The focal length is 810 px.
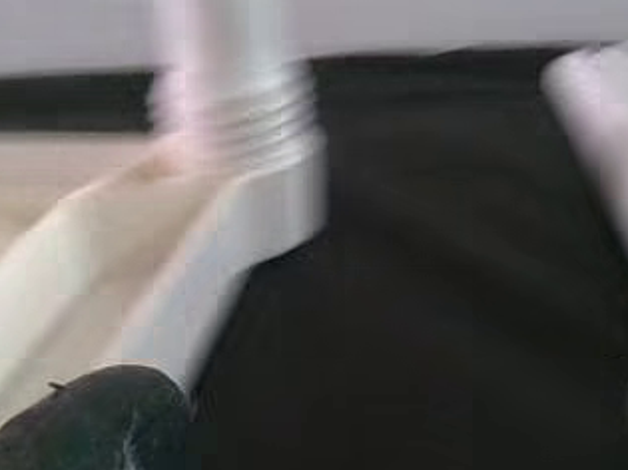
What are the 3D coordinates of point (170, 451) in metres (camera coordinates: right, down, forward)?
(-0.016, 0.023, 0.086)

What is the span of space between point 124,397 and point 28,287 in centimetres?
14.2

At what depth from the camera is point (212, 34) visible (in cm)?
25.9

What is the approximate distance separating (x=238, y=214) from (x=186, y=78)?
5.2 cm

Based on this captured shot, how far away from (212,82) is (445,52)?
26.6 centimetres

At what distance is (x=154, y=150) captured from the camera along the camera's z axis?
285 millimetres

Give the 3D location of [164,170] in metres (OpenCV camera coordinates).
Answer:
(-0.050, -0.021, 0.271)

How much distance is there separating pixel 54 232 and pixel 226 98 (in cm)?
6.8

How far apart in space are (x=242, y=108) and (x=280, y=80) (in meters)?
0.015

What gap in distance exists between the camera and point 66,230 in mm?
238

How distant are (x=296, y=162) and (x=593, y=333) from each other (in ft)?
0.367

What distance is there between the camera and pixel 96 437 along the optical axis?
0.246ft

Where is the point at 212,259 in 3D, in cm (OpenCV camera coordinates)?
(-2.8, 0.7, 22.5)

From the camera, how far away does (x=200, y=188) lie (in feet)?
0.848

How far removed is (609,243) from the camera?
25.2 centimetres

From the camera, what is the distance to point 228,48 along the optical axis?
10.16 inches

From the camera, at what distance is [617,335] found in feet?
0.668

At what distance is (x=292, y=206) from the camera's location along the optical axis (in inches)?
10.54
